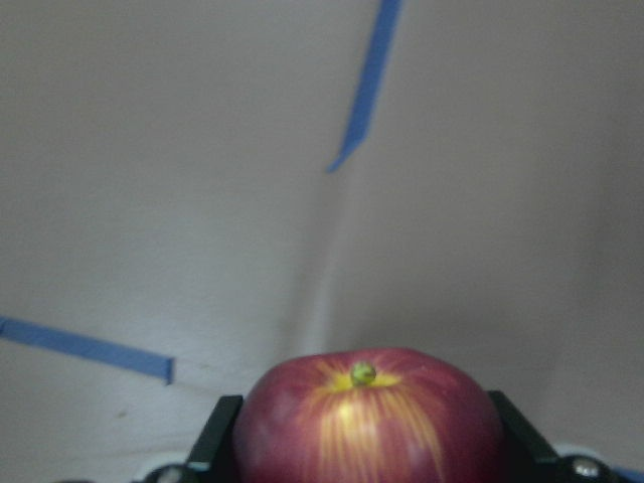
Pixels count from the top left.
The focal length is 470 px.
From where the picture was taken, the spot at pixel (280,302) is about 23 cm away.
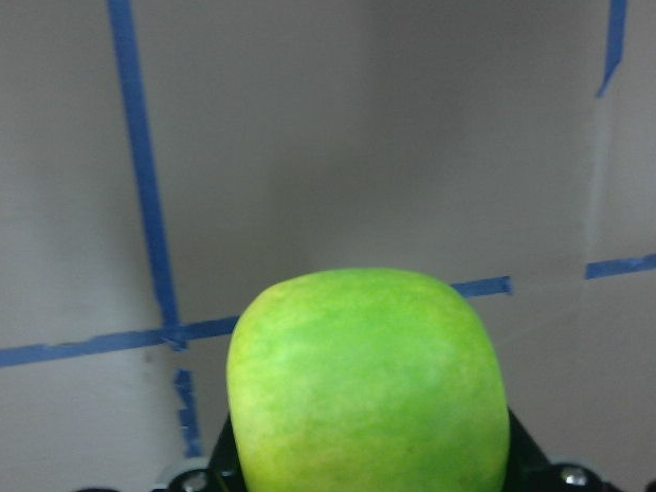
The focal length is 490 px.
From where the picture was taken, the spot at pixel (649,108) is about 27 cm away.
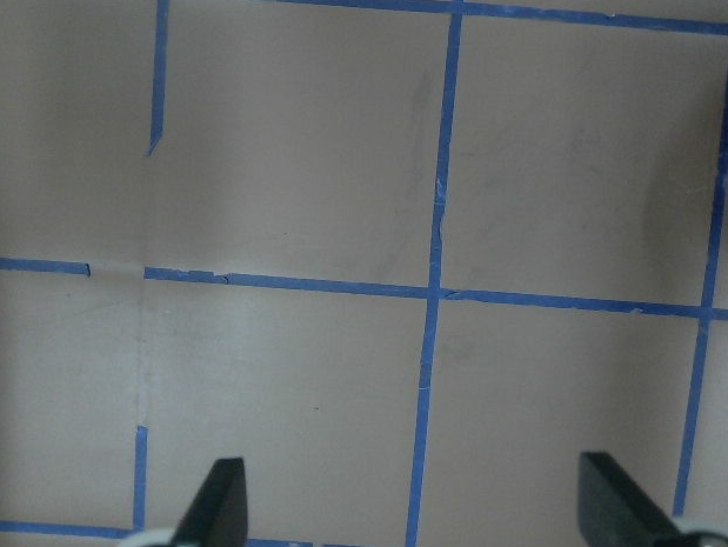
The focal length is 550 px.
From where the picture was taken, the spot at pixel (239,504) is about 14 cm away.
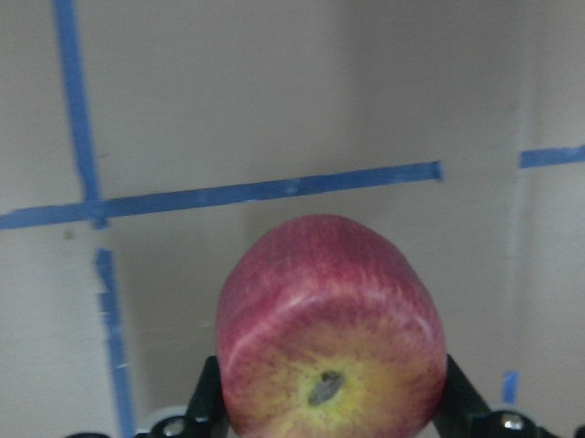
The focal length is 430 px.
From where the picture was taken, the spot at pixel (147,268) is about 23 cm away.
